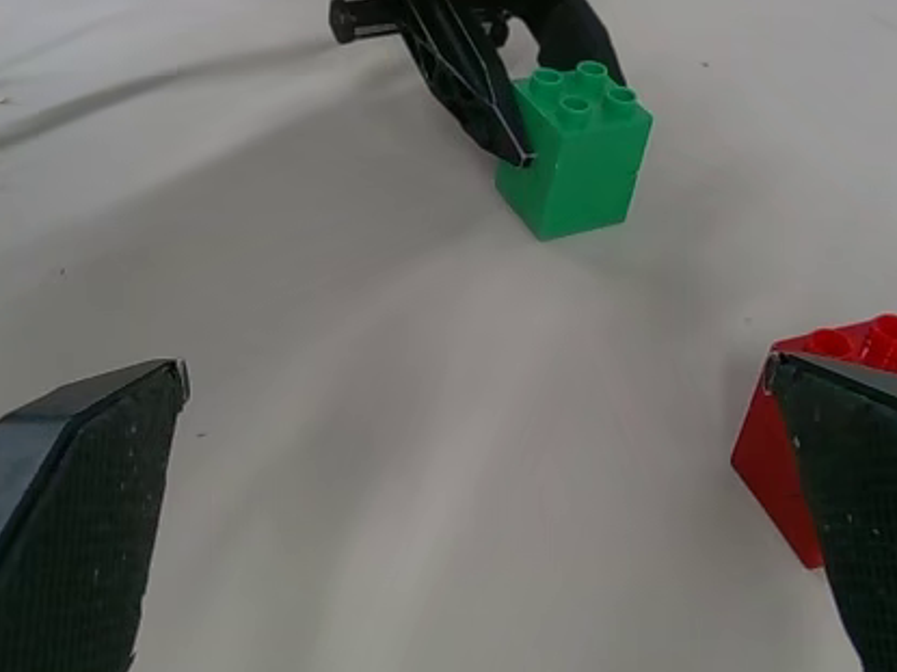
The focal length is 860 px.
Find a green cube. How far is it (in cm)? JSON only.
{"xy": [586, 122], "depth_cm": 23.8}
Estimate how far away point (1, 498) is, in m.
0.066
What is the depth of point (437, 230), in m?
0.268
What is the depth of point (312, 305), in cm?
24.2
